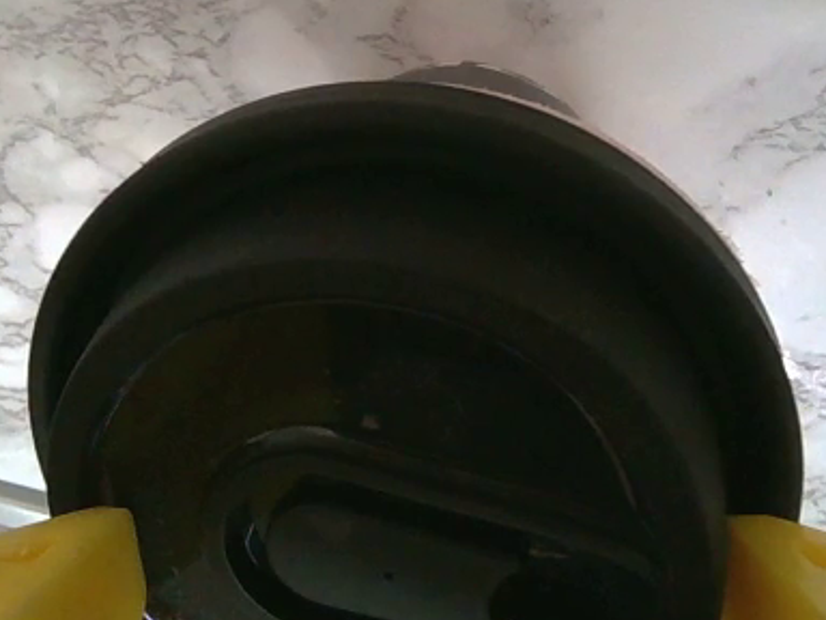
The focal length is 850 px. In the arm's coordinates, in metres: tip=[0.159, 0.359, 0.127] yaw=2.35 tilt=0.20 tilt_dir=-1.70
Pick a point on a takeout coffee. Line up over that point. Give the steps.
Takeout coffee: at (422, 351)
Where the gripper would land: (425, 551)
Error right in the picture ≈ 0.001 m
Error up in the picture ≈ 0.027 m
Picture right, in the arm's axes = (cos(yaw), sin(yaw)) = (cos(2.35), sin(2.35)) = (-0.703, 0.711)
Picture up, in the arm's axes = (-sin(yaw), cos(yaw)) = (-0.711, -0.703)
Move = error right × picture right + error up × picture up = 0.001 × (-0.703, 0.711) + 0.027 × (-0.711, -0.703) = (-0.020, -0.018) m
New position = tip + move = (0.159, 0.359) + (-0.020, -0.018) = (0.139, 0.341) m
Distance to move = √((-0.020)² + (-0.018)²) = 0.027 m
Already lined up (within 0.02 m)? 0.027 ≥ 0.02, so no
